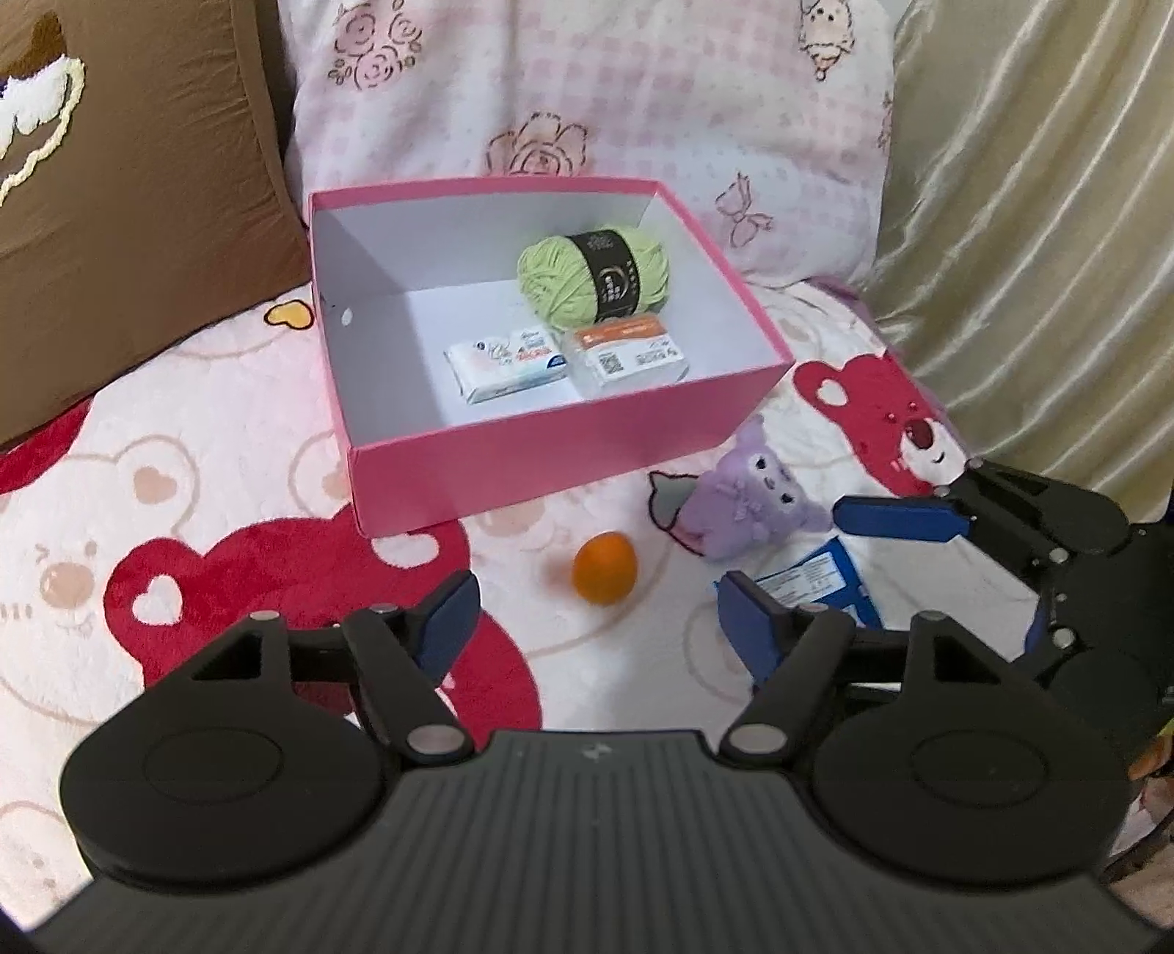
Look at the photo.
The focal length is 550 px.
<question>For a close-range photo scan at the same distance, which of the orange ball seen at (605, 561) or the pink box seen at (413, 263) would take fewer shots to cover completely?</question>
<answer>the orange ball</answer>
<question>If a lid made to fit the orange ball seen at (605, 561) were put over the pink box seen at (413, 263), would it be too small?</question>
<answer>yes</answer>
